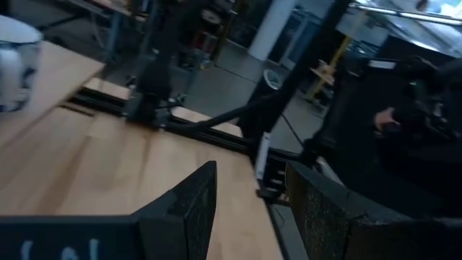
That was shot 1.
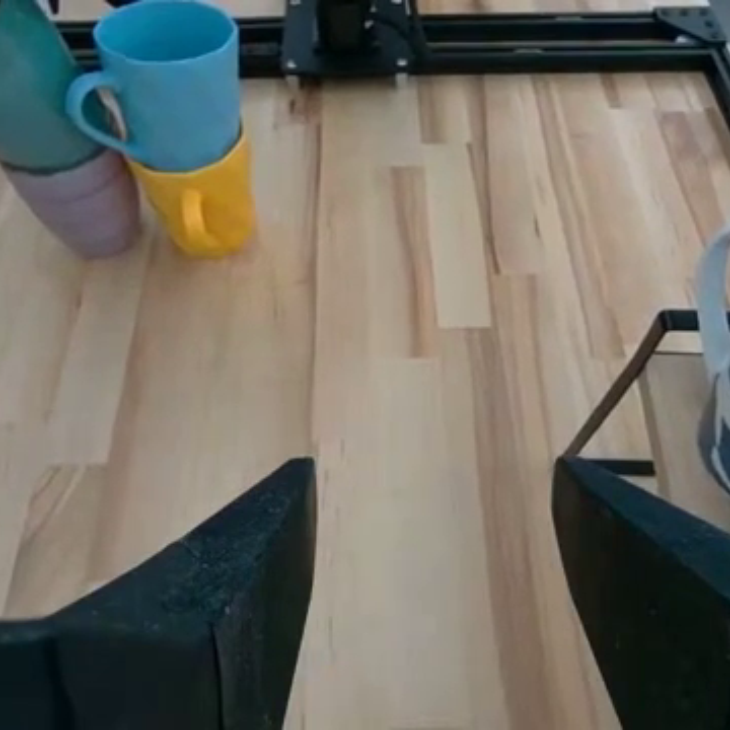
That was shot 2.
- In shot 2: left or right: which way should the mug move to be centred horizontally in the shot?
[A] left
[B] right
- B
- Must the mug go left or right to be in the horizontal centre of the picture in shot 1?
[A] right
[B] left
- A
